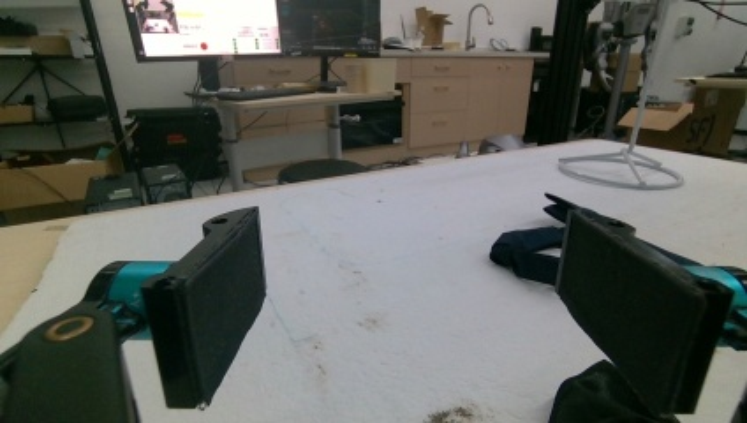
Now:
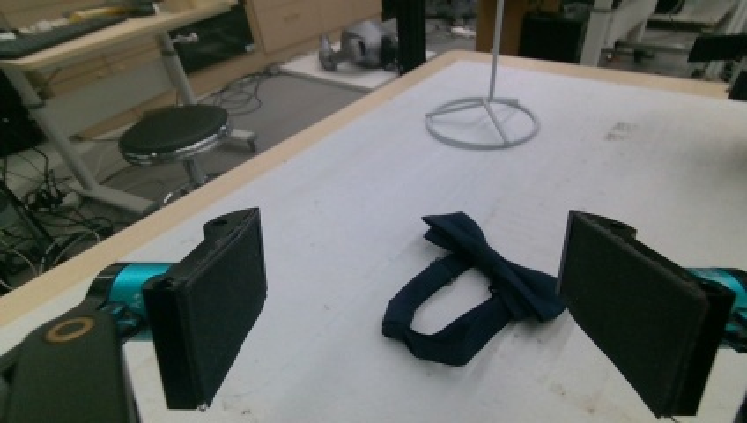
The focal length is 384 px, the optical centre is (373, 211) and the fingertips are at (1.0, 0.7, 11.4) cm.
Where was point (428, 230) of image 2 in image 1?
[551, 205]
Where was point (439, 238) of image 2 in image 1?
[560, 212]
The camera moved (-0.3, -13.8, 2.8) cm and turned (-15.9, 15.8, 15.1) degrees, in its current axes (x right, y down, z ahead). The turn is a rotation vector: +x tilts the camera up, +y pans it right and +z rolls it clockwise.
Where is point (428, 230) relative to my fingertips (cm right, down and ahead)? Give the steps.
Same point in image 1: (551, 205)
Lens distortion: small
With the camera's turn undone = (551, 205) rotated by (15.9, -15.8, -15.1) degrees = (420, 68)
Parallax in y = 68 - 230 = -162 px
Pixels from centre = 68 - 211 = -143 px
Depth = (focal length × move down - pixels from centre × move ahead) / parallax = (384 × (-13.8) - (-143) × 2.8) / (-162) = (-5299.2 - (-400.4)) / (-162) = -4898.8 / (-162) = 30.2 cm
Right of the camera = (x - centre x) × depth / focal length = (428 - 373) × 30.2 / 384 = 4.3 cm
Down from the camera = (y - centre y) × depth / focal length = (230 - 211) × 30.2 / 384 = 1.5 cm
From the fingertips = (right, down, depth) - fingertips = (4.3, 1.5, 30.2) - (1.0, 0.7, 11.4) = (3.3, 0.8, 18.8) cm
If I closed now, would that point be between the fingertips? no
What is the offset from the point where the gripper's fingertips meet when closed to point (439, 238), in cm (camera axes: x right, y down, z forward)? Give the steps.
Same point in image 1: (560, 212)
Lens distortion: small
With the camera's turn undone = (560, 212) rotated by (15.9, -15.8, -15.1) degrees = (429, 74)
Parallax in y = 74 - 238 = -164 px
Pixels from centre = 74 - 211 = -137 px
Depth = (focal length × move down - pixels from centre × move ahead) / parallax = (384 × (-13.8) - (-137) × 2.8) / (-164) = (-5299.2 - (-383.6)) / (-164) = -4915.6 / (-164) = 30.0 cm
Right of the camera = (x - centre x) × depth / focal length = (439 - 373) × 30.0 / 384 = 5.2 cm
Down from the camera = (y - centre y) × depth / focal length = (238 - 211) × 30.0 / 384 = 2.1 cm
From the fingertips = (right, down, depth) - fingertips = (5.2, 2.1, 30.0) - (1.0, 0.7, 11.4) = (4.2, 1.4, 18.6) cm
If I closed now, would that point be between the fingertips? no
